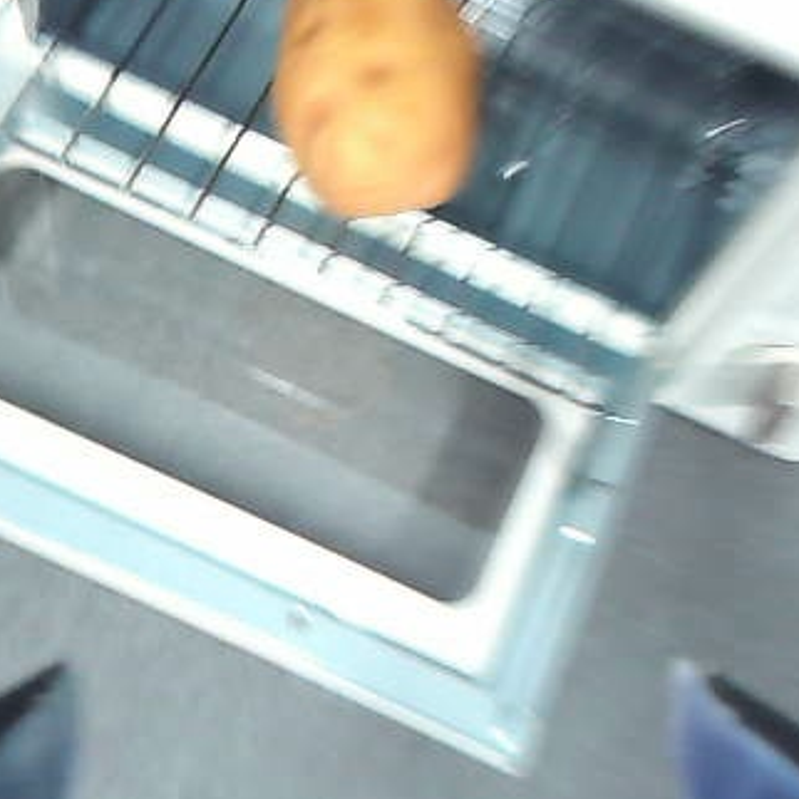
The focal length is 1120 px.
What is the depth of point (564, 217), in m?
0.412
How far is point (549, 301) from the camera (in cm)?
41.2
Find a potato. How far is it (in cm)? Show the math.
Location: (380, 70)
Edge pixels: (276, 80), (477, 80)
Size in the image = 477 - 276 = 201 px
True size: about 6.1 cm
Distance = focal length * true size / size in the image = 1120 * 6.1 / 201 = 34.0 cm
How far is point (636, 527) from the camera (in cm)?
44.3
